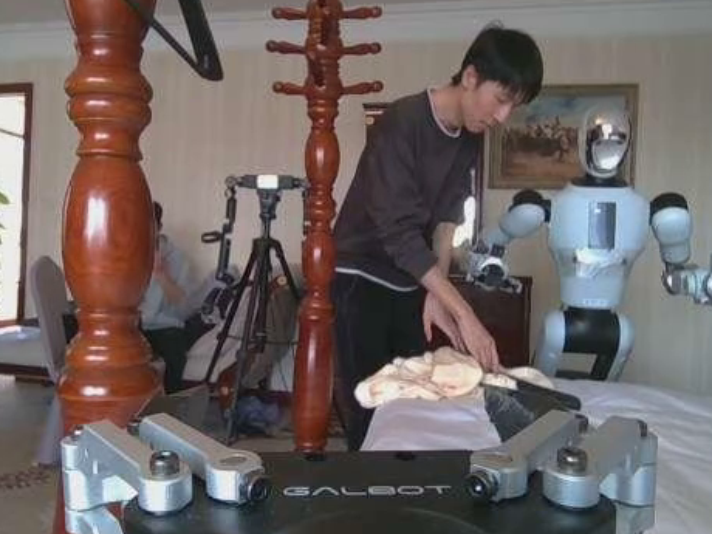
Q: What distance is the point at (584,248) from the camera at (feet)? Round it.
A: 6 feet
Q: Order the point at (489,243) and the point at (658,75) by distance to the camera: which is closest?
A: The point at (489,243)
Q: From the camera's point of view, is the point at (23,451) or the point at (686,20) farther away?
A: The point at (686,20)
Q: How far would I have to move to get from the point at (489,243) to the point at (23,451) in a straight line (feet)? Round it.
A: 7 feet
